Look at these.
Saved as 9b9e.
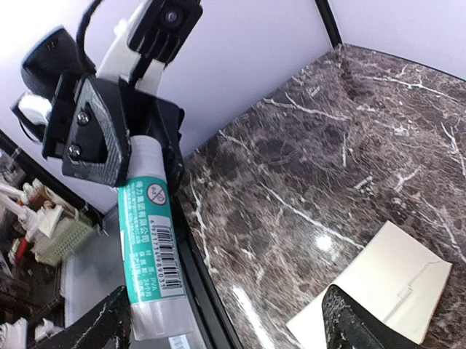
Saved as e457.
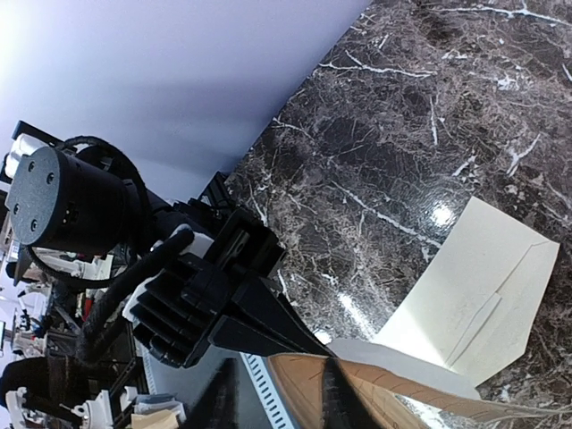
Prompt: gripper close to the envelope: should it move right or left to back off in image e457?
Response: Left.

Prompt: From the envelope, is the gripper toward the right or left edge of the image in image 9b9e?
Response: Left.

